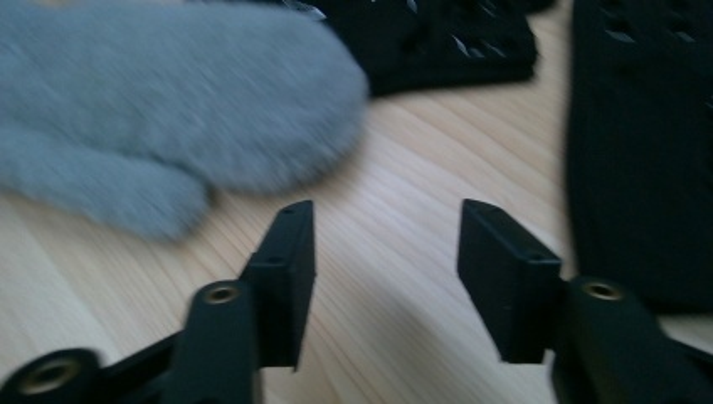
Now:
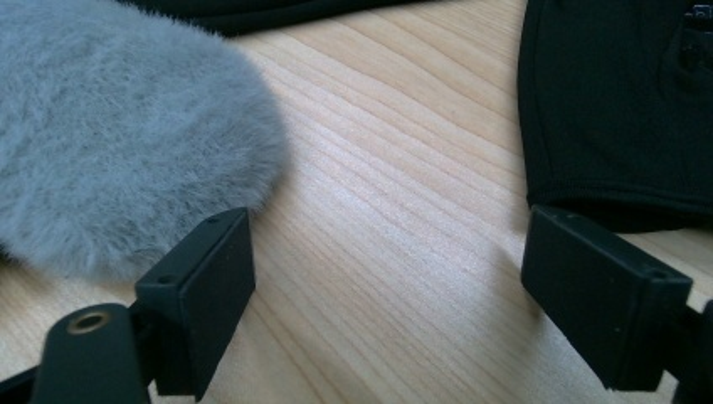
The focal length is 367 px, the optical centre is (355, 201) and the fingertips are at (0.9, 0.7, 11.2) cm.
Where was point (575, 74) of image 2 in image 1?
[618, 174]
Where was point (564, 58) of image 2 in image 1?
[607, 157]
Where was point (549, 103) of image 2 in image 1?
[595, 201]
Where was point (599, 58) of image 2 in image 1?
[638, 159]
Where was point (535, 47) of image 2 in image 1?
[582, 145]
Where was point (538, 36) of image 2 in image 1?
[584, 134]
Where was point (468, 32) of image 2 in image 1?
[517, 121]
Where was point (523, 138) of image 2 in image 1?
[575, 230]
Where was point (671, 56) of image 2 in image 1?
[698, 160]
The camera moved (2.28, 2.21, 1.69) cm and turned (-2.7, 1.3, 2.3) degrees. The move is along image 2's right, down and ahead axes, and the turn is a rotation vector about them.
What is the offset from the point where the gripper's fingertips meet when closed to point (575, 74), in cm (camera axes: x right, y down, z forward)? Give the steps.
Same point in image 1: (618, 174)
Lens distortion: small
Corrected for the turn = (618, 174) rotated by (2.7, -1.3, -2.3) degrees = (605, 147)
Disparity in y = 147 - 74 = 73 px
Pixels from centre = 147 - 201 = -54 px
Depth = (focal length * move down - pixels from centre * move ahead) / disparity = (367 * 2.21 - (-54) * 1.69) / 73 = (811.07 - (-91.26)) / 73 = 902.33 / 73 = 12.4 cm
Right of the camera = (x - centre x) * depth / focal length = (575 - 355) * 12.4 / 367 = 7.4 cm
Down from the camera = (y - centre y) * depth / focal length = (74 - 201) * 12.4 / 367 = -4.3 cm
Offset = (right, down, depth) - fingertips = (7.4, -4.3, 12.4) - (0.9, 0.7, 11.2) = (6.5, -5.0, 1.2) cm
Between the fingers? no
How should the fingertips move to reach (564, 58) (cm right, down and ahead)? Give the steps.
Same point in image 1: (607, 157)
Lens distortion: small
Corrected for the turn = (607, 157) rotated by (2.7, -1.3, -2.3) degrees = (594, 130)
Disparity in y = 130 - 58 = 72 px
Pixels from centre = 130 - 201 = -71 px
Depth = (focal length * move down - pixels from centre * move ahead) / disparity = (367 * 2.21 - (-71) * 1.69) / 72 = (811.07 - (-119.99)) / 72 = 931.06 / 72 = 12.9 cm
Right of the camera = (x - centre x) * depth / focal length = (564 - 355) * 12.9 / 367 = 7.3 cm
Down from the camera = (y - centre y) * depth / focal length = (58 - 201) * 12.9 / 367 = -5.0 cm
Offset = (right, down, depth) - fingertips = (7.3, -5.0, 12.9) - (0.9, 0.7, 11.2) = (6.4, -5.7, 1.7) cm
Between the fingers? no
